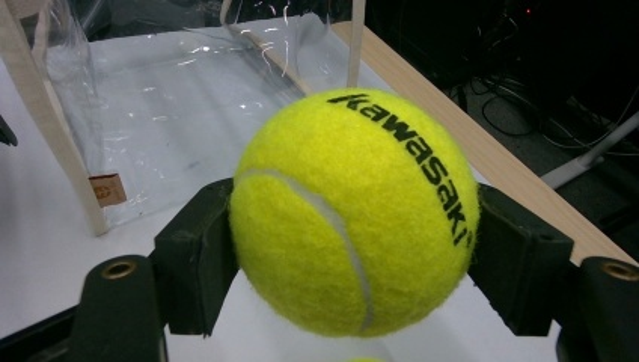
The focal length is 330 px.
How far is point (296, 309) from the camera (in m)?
0.075
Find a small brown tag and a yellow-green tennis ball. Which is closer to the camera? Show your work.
Small brown tag: pixel (107, 183), depth ~ 22.5 cm
Yellow-green tennis ball: pixel (356, 205), depth ~ 6.5 cm
Depths: 6.5 < 22.5
Closer: yellow-green tennis ball
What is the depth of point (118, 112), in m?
0.332
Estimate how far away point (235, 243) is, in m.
0.083
